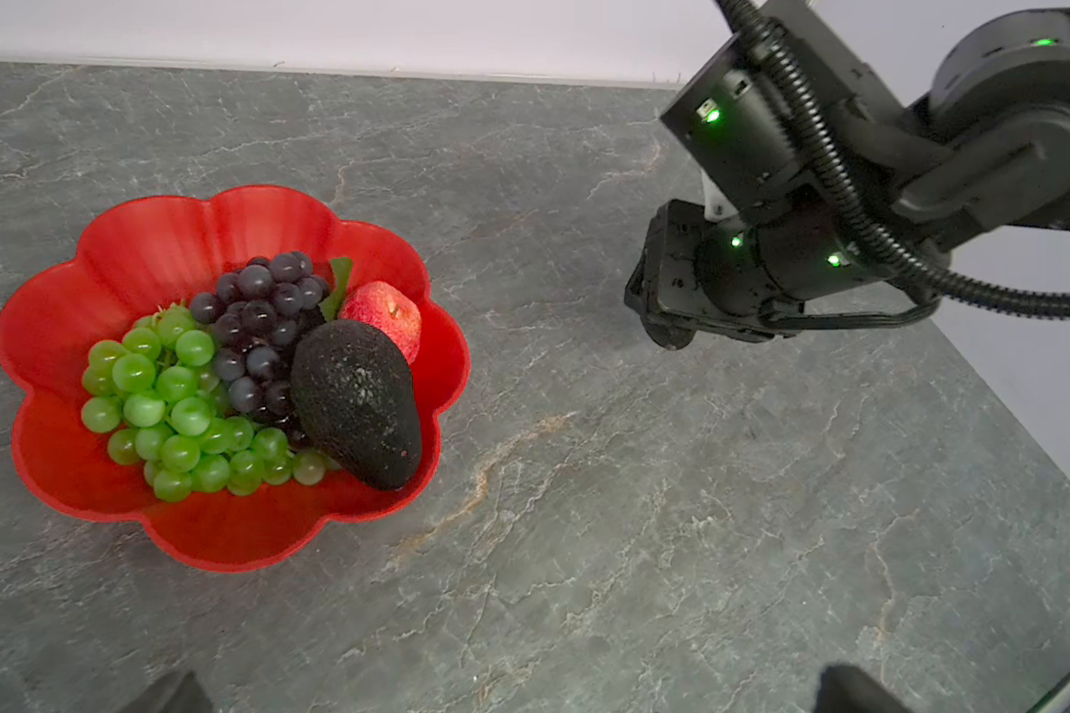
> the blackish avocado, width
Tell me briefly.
About 6.1 cm, judging by the image.
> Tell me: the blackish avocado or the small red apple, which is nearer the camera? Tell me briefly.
The blackish avocado, it seems.
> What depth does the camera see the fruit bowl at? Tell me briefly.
40.0 cm.
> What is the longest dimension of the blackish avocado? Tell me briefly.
It's about 8.5 cm long.
